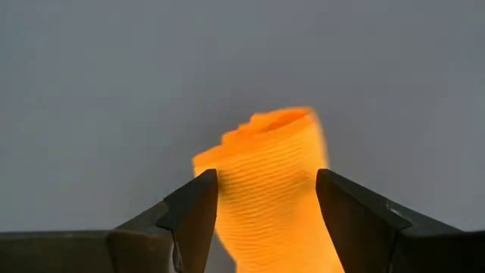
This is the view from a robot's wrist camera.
Query: Euclidean distance, fingertips → the roll at x=273, y=190, in inches? Return JSON.
Result: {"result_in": 0.3}
